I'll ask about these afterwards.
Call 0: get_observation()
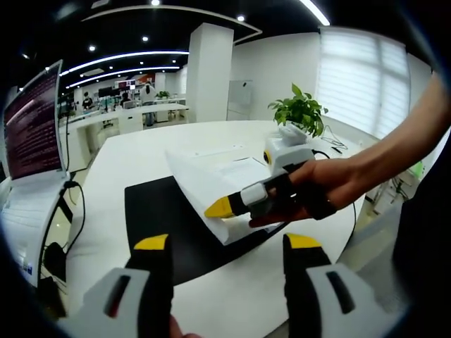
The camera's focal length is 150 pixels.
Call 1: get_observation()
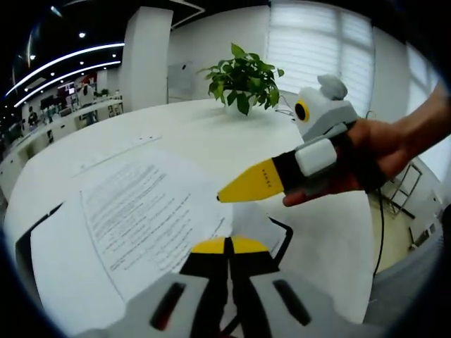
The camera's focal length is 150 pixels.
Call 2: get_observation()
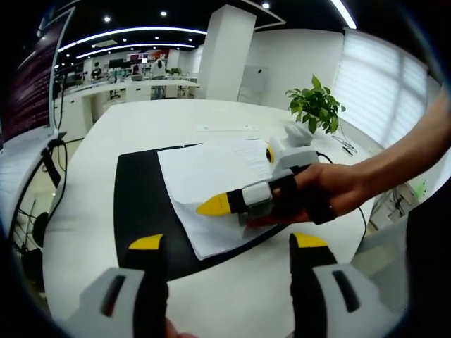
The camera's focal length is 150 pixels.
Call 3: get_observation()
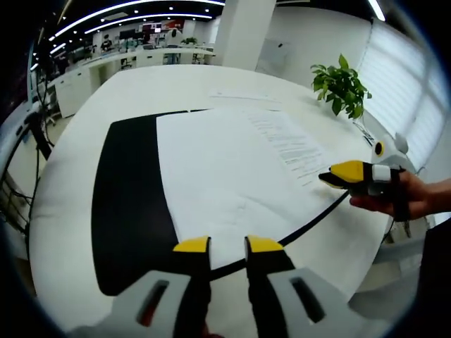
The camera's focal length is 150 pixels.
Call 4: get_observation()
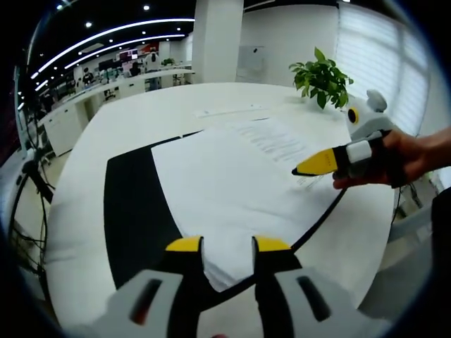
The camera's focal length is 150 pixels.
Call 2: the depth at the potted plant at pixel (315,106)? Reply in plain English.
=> It's about 2.4 feet away.
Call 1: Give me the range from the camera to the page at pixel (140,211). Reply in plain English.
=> Approximately 0.5 feet.
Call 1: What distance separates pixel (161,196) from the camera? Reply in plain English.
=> The depth is 0.6 feet.
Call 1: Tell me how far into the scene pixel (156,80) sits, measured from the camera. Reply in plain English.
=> Maybe 7.1 feet.
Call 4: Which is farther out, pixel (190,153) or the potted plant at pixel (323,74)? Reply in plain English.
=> The potted plant at pixel (323,74) is deeper.
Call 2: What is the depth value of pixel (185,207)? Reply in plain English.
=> Somewhere near 0.8 feet.
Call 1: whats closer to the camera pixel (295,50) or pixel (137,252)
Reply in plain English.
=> It looks like pixel (137,252) is nearer.
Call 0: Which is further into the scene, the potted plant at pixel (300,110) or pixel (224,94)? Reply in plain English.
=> My answer is pixel (224,94).
